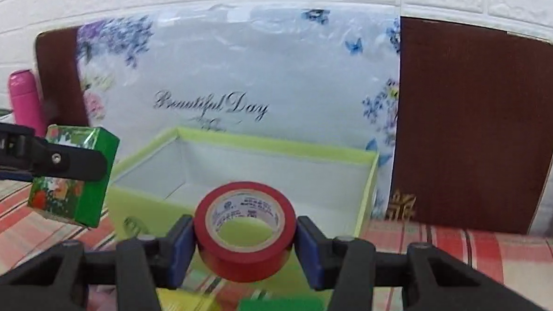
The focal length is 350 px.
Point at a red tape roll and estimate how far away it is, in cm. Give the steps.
Location: (238, 199)
Opposite edges: (195, 232), (294, 232)
Size in pixels = 294 - 195 = 99 px
Real size: about 3.6 cm
Depth = focal length * real size / size in pixels = 350 * 3.6 / 99 = 12.7 cm
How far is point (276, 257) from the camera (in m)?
0.12
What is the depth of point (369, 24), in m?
0.34
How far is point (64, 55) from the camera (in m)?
0.56
